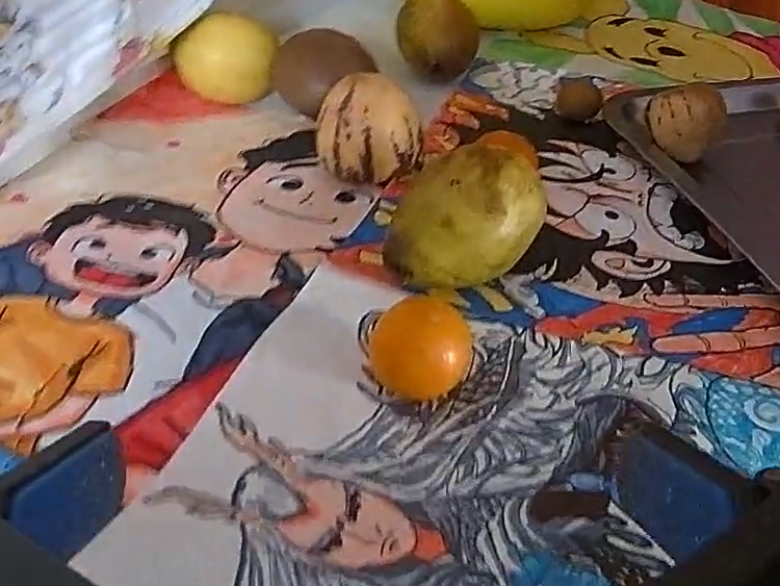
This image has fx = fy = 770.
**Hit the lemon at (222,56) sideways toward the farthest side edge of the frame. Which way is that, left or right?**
right

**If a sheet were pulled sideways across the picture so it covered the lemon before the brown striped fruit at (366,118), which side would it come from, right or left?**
left

